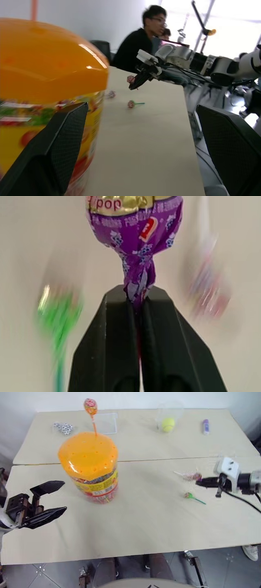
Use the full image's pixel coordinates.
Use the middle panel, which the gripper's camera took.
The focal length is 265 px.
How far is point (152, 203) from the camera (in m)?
0.072
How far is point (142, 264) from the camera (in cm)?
7.8
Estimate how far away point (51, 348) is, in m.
0.163
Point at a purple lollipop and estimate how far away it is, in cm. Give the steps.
Location: (134, 205)
Edges: (85, 203), (172, 245)
Apparent size = √((172 − 85)² + (245 − 203)²) = 97 px
Real size ≈ 2.8 cm
Depth = focal length × real size / apparent size = 265 × 2.8 / 97 = 7.6 cm
